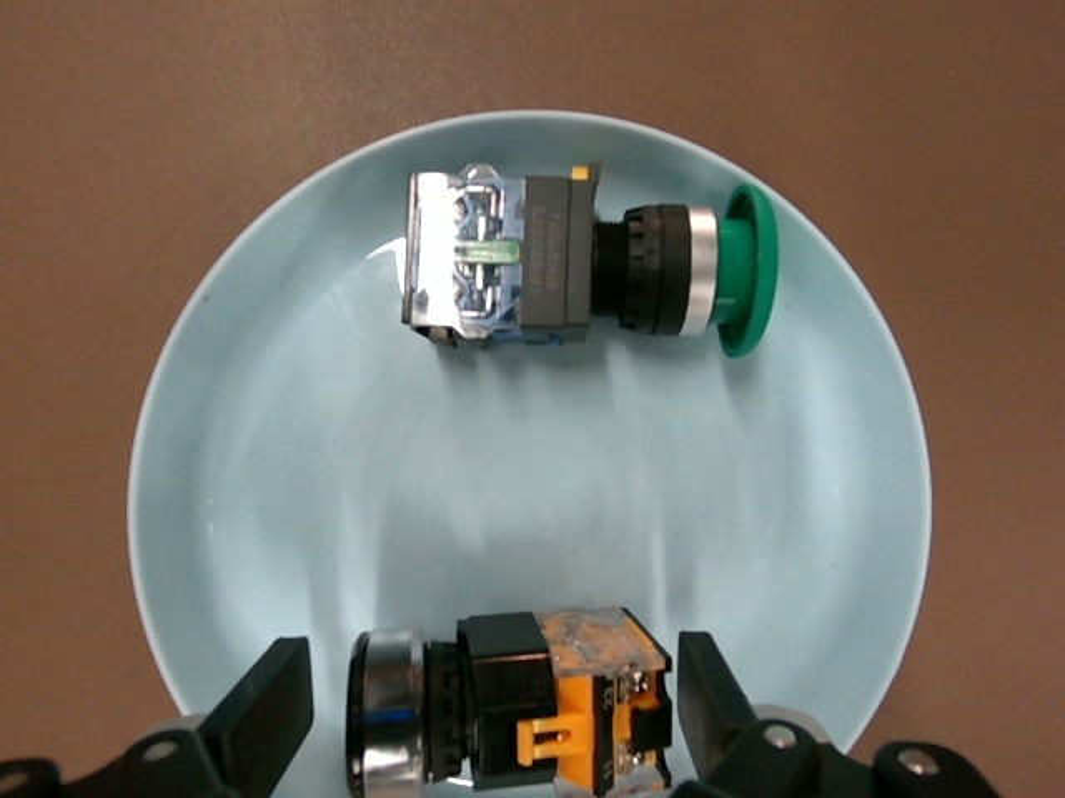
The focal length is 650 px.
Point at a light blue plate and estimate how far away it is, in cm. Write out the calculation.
Location: (341, 474)
Edge pixels: (130, 482), (915, 406)
Size in the image = √((915 − 130)² + (482 − 406)²) = 789 px
Actual size ≈ 18.0 cm
Distance from the camera = focal length × actual size ÷ size in the image = 650 × 18.0 ÷ 789 = 14.8 cm
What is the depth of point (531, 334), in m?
0.144
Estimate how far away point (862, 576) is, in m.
0.161
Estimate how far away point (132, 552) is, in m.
0.144
